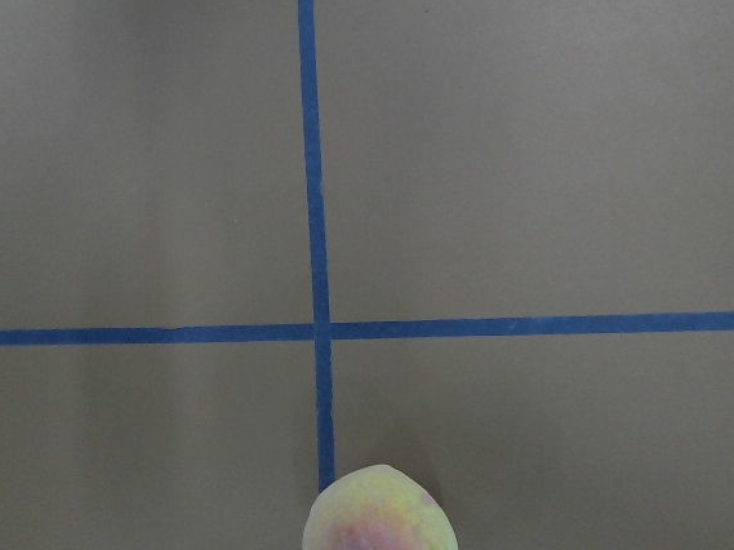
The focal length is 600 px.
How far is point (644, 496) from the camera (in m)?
0.315
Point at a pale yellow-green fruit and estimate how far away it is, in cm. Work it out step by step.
Position in the image: (373, 510)
Opposite edges: (312, 507), (439, 507)
Size in pixels = 439 - 312 = 127 px
True size ≈ 6.4 cm
Depth = focal length · true size / size in pixels = 600 · 6.4 / 127 = 30.2 cm
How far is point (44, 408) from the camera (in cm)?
37.4
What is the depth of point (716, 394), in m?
0.313
